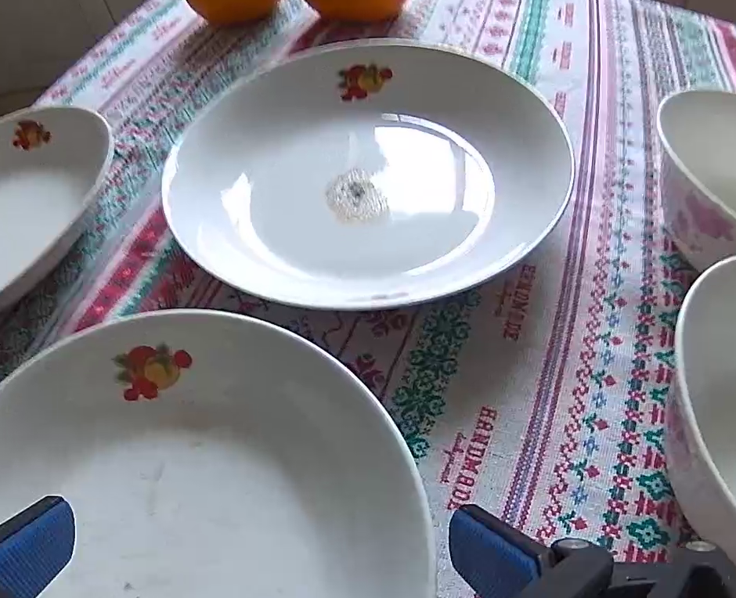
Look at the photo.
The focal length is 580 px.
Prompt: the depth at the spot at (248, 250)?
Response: 9.8 inches

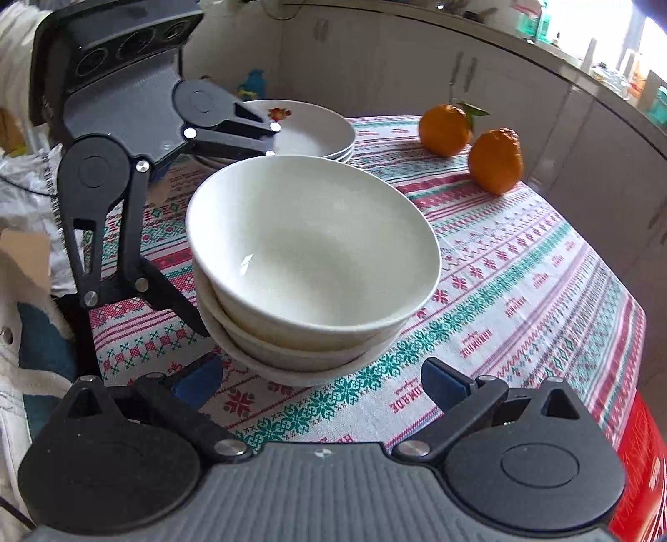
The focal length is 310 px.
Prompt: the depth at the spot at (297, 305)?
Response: 5.7 inches

